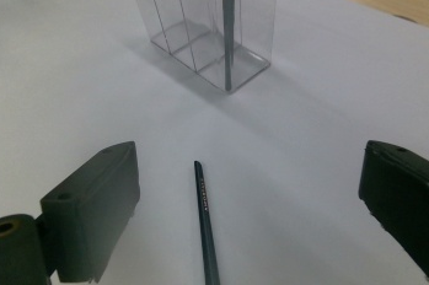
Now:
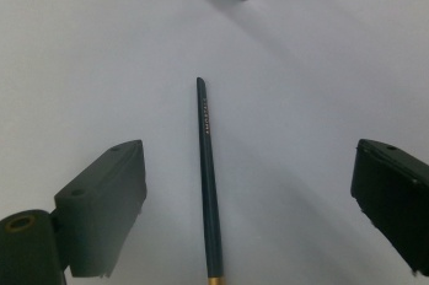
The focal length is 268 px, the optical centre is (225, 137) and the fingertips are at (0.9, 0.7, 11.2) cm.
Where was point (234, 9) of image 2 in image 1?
[222, 101]
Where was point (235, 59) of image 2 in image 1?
[226, 143]
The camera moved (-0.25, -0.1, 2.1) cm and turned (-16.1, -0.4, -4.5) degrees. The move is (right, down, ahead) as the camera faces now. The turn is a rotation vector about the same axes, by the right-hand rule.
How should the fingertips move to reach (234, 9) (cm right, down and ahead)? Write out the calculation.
Match in image 1: (222, 101)
Lens distortion: small, but there's too little parallax to triangulate reliably
Estimated depth ≈ 18.6 cm
Right of the camera = (x − centre x) × depth / focal length = (234 − 225) × 18.6 / 268 = 0.6 cm
Down from the camera = (y − centre y) × depth / focal length = (9 − 137) × 18.6 / 268 = -8.9 cm
From the fingertips = (right, down, depth) − fingertips = (0.6, -8.9, 18.6) − (0.9, 0.7, 11.2) = (-0.3, -9.6, 7.4) cm
If I closed now, would that point be between the fingertips? no
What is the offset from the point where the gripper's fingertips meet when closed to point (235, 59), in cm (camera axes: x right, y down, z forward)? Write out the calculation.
Match in image 1: (226, 143)
Lens distortion: small
With the camera's turn undone = (226, 143) rotated by (16.1, 0.4, 4.5) degrees = (231, 66)
Parallax in y = 66 − 59 = 7 px, too small to triangulate
Estimated depth ≈ 17.1 cm
Right of the camera = (x − centre x) × depth / focal length = (235 − 225) × 17.1 / 268 = 0.6 cm
Down from the camera = (y − centre y) × depth / focal length = (59 − 137) × 17.1 / 268 = -5.0 cm
From the fingertips = (right, down, depth) − fingertips = (0.6, -5.0, 17.1) − (0.9, 0.7, 11.2) = (-0.3, -5.7, 5.9) cm
If I closed now, would that point be between the fingertips? no
